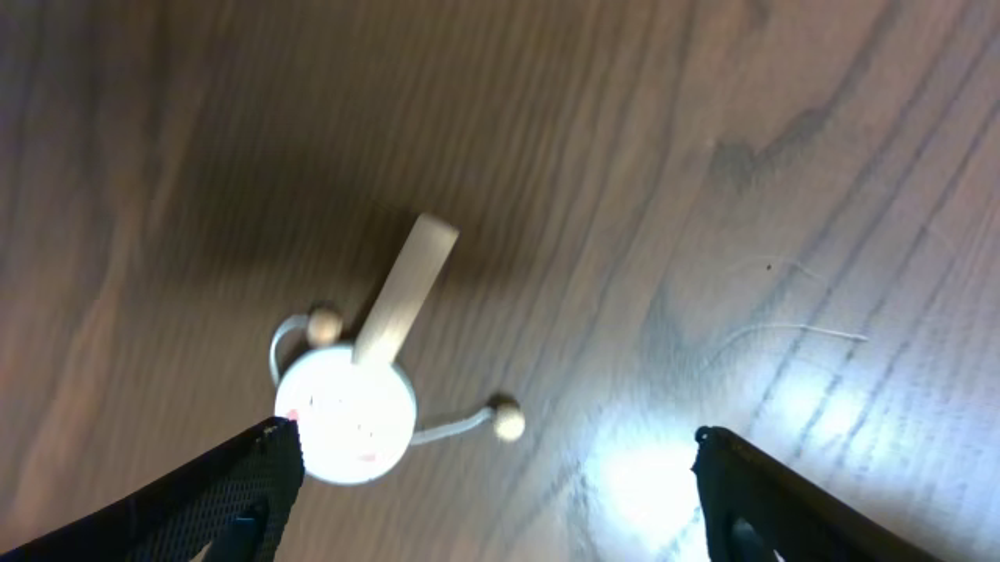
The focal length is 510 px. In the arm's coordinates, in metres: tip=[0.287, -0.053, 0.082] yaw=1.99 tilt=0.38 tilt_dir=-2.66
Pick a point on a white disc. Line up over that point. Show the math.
White disc: pixel (349, 400)
Where the gripper would land: (502, 360)
Gap right in the picture ≈ -0.055 m
Gap up in the picture ≈ -0.014 m
Picture right, in the arm's axes = (cos(yaw), sin(yaw)) = (cos(1.99), sin(1.99)) = (-0.407, 0.913)
Picture up, in the arm's axes = (-sin(yaw), cos(yaw)) = (-0.913, -0.407)
Move = gap right * picture right + gap up * picture up = -0.055 * (-0.407, 0.913) + (-0.014) * (-0.913, -0.407) = (0.035, -0.045) m
New position = tip + move = (0.287, -0.053) + (0.035, -0.045) = (0.322, -0.098) m
Distance to move = sqrt(0.035^2 + (-0.045)^2) = 0.057 m
Already lined up (within 0.02 m)? 0.057 >= 0.02, so no
